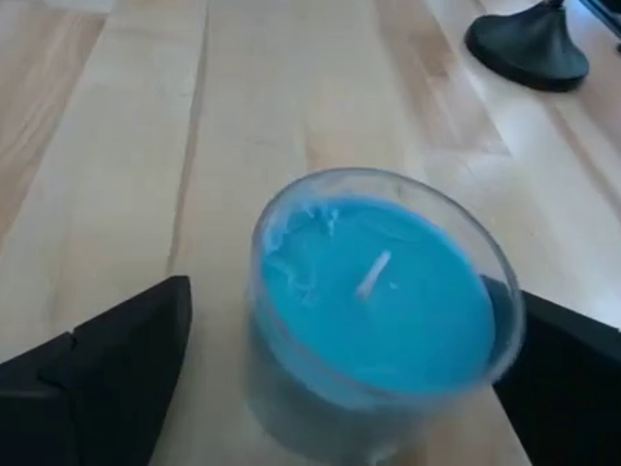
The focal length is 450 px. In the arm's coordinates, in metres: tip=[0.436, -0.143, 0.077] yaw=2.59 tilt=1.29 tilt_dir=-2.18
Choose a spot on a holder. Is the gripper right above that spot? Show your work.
Holder: pixel (378, 307)
Going straight down, the gripper lands at: (332, 299)
Error right in the picture ≈ 0.003 m
Error up in the picture ≈ -0.020 m
Picture right, in the arm's axes = (cos(yaw), sin(yaw)) = (cos(2.59), sin(2.59)) = (-0.852, 0.524)
Picture up, in the arm's axes = (-sin(yaw), cos(yaw)) = (-0.524, -0.852)
Move = error right · picture right + error up · picture up = 0.003 · (-0.852, 0.524) + (-0.020) · (-0.524, -0.852) = (0.008, 0.019) m
Target = tip + move = (0.436, -0.143) + (0.008, 0.019) = (0.444, -0.124) m
Length of the move = √(0.008² + 0.019²) = 0.021 m
Lined up (within 0.02 m)? 0.021 ≥ 0.02, so no
